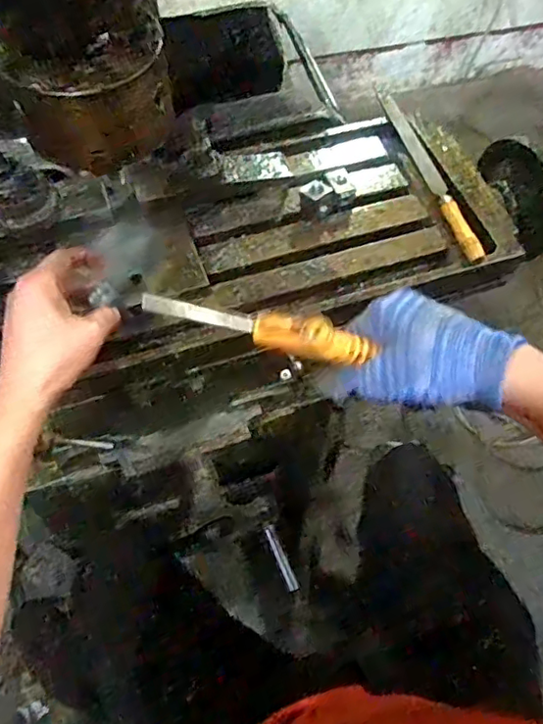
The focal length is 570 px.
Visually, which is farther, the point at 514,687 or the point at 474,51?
the point at 474,51

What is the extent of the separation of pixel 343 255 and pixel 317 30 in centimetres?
154.7

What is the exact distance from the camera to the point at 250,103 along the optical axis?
648 millimetres

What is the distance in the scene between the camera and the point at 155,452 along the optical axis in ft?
2.168

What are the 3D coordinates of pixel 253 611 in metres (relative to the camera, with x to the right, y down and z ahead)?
(-0.021, 0.282, 0.665)

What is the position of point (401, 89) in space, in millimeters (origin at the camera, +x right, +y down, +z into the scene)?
(480, -1008, 2060)

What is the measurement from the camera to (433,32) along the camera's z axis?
6.323 ft

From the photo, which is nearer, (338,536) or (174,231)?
(174,231)

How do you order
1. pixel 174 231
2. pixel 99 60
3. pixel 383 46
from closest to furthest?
pixel 99 60 → pixel 174 231 → pixel 383 46

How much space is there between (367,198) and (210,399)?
0.948ft

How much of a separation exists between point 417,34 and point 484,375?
1962 millimetres

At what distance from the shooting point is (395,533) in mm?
689

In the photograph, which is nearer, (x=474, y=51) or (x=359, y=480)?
(x=359, y=480)

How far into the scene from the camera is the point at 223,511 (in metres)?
0.680

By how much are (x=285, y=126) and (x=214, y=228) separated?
164 millimetres

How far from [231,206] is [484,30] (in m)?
1.773

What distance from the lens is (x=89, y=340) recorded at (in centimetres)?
40.7

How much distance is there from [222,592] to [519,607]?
1.089 feet

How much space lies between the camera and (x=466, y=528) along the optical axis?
0.689 meters

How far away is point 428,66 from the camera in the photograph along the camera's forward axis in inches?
79.55

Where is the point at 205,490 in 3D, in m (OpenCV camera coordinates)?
(-0.078, 0.149, 0.676)

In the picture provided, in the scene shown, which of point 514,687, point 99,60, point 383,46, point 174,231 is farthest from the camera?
point 383,46

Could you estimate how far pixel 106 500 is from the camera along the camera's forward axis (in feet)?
2.225
